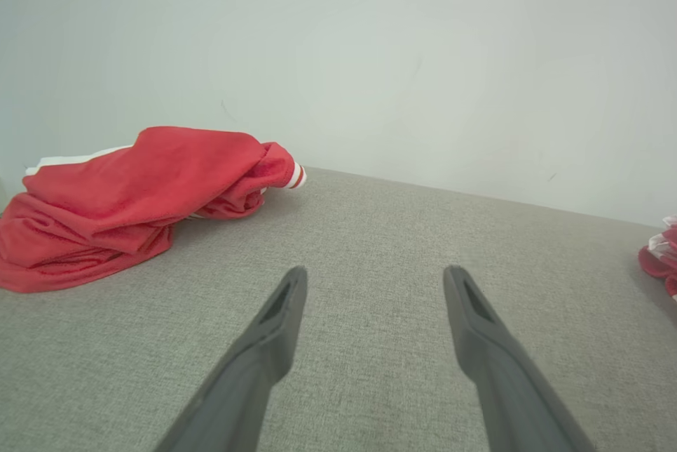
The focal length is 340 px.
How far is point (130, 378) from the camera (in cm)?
18.5
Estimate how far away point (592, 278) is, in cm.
30.1
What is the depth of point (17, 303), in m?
0.216
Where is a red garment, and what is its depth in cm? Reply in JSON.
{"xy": [82, 227], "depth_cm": 21.9}
